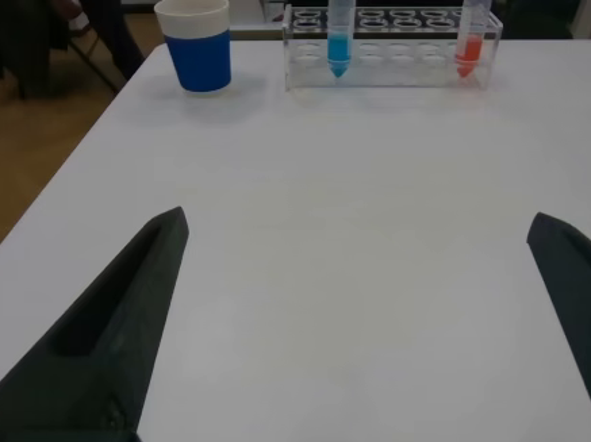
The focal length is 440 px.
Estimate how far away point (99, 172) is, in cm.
39.3
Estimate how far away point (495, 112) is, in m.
0.474
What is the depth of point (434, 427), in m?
0.230
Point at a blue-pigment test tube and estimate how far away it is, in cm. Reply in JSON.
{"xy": [337, 61], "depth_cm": 49.1}
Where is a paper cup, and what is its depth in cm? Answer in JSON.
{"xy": [194, 19], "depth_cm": 43.5}
